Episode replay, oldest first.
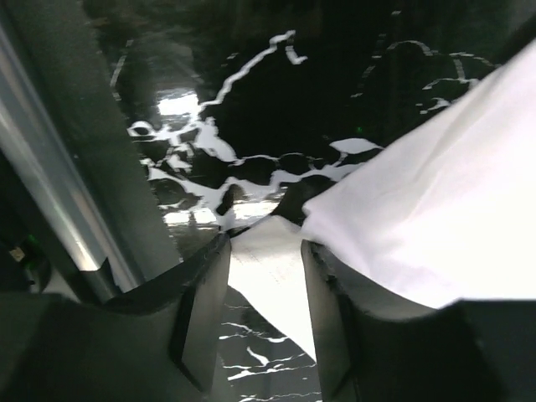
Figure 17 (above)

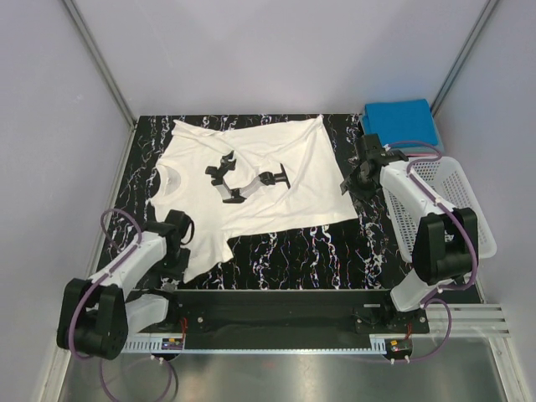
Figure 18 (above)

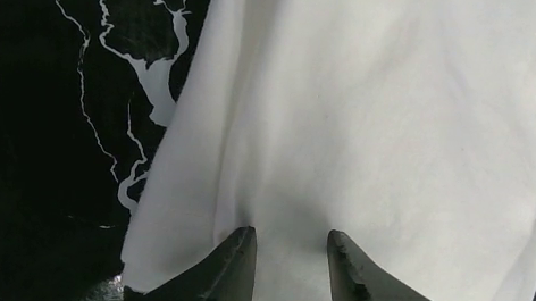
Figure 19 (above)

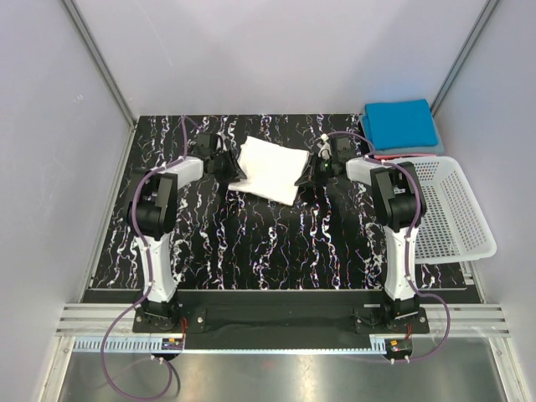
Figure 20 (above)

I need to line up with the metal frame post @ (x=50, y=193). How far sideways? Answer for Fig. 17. left 9.0 cm
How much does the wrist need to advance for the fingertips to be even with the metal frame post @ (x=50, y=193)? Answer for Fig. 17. 0.9 cm
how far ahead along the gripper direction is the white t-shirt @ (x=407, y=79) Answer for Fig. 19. 5.9 cm
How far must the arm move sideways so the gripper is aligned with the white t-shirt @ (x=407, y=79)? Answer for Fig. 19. right 4.4 cm
